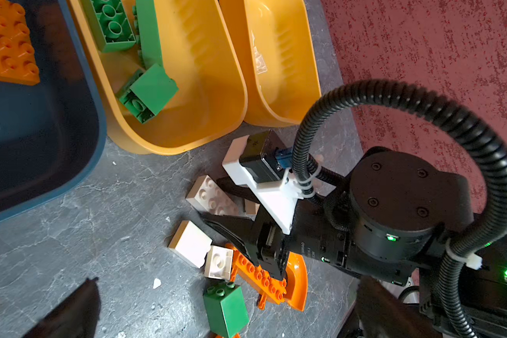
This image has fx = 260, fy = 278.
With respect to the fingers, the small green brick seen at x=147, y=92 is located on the left.
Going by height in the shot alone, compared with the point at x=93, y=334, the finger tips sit higher.
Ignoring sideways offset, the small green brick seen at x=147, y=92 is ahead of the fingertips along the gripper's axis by 16.6cm.
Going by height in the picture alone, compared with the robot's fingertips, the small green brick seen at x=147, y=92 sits higher.
